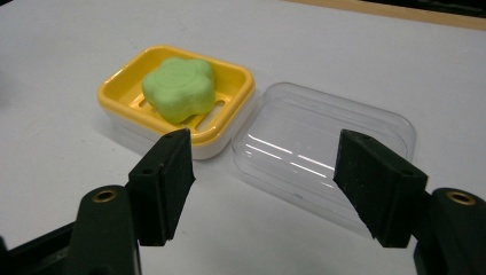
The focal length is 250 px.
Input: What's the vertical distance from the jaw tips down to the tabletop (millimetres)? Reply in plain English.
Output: The tool tip's height over the tabletop is 88 millimetres.
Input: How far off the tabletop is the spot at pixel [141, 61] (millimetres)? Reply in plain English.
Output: Relative to the tabletop, the height of the spot at pixel [141, 61] is 29 millimetres.
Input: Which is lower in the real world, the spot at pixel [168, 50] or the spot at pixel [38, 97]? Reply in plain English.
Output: Of the spot at pixel [168, 50] and the spot at pixel [38, 97], the spot at pixel [38, 97] is lower.
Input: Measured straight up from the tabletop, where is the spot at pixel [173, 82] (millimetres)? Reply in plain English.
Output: Measured up from the tabletop, the spot at pixel [173, 82] is at 46 millimetres.
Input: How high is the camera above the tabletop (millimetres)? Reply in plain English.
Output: The camera is 183 millimetres above the tabletop.
